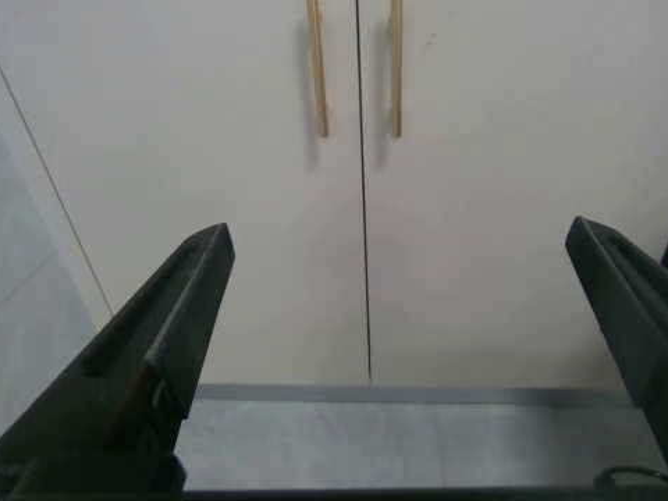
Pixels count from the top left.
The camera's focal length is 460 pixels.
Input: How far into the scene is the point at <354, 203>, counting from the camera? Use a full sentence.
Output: Along the camera's viewing axis, the point at <354, 203> is 22.8 inches out.
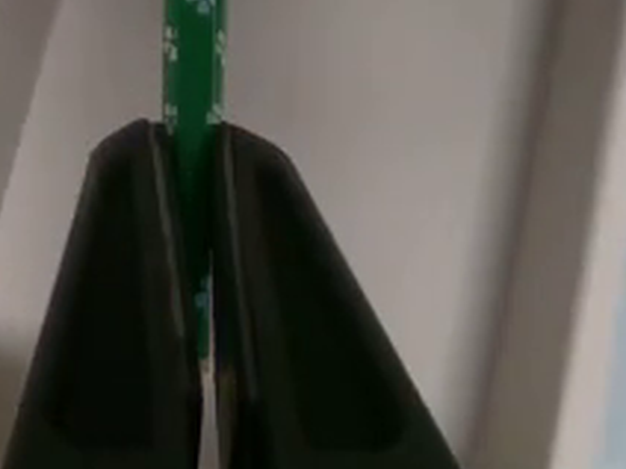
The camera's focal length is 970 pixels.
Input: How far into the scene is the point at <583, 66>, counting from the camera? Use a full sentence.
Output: Along the camera's viewing axis, the point at <583, 66> is 22.6 inches out.
